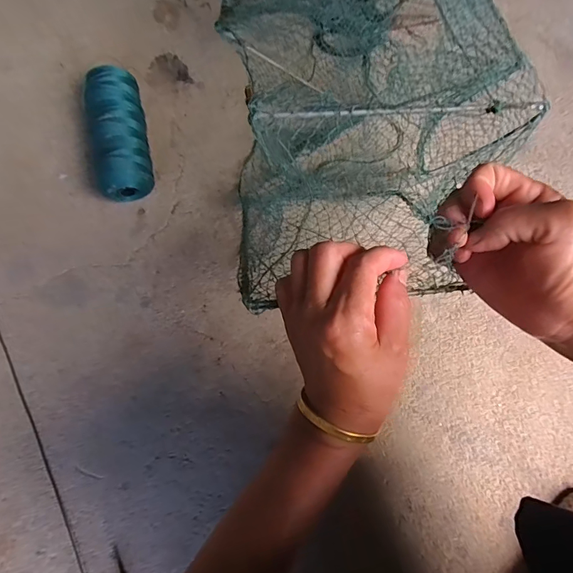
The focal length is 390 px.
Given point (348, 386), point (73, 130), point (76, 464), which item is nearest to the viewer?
point (348, 386)

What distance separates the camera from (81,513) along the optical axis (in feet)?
1.397

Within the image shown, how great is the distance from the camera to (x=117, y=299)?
1.599 ft

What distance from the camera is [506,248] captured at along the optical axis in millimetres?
245

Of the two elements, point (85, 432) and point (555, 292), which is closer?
point (555, 292)

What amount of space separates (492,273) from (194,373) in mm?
339

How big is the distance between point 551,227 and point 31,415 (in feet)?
1.744

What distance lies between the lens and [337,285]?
23.2 centimetres

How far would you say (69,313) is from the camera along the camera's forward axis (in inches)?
19.08

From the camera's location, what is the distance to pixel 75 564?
0.415 metres

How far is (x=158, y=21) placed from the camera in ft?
1.920

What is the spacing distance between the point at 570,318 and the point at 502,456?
0.296 meters

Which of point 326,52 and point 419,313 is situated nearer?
point 419,313

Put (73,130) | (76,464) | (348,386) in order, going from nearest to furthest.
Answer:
(348,386) < (76,464) < (73,130)

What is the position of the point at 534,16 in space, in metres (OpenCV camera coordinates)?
(0.370, -0.403, 0.583)

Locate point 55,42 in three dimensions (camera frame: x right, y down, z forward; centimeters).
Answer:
(-33.5, -35.5, 56.7)

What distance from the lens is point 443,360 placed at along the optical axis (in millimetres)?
478

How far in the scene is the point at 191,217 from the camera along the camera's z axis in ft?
1.688

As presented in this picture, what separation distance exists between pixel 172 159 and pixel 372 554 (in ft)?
1.761

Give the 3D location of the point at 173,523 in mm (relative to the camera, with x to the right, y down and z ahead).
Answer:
(-124, 260, 428)

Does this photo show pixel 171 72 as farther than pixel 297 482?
Yes

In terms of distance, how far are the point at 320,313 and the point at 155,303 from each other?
1.037 feet

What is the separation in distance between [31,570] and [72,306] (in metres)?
0.285
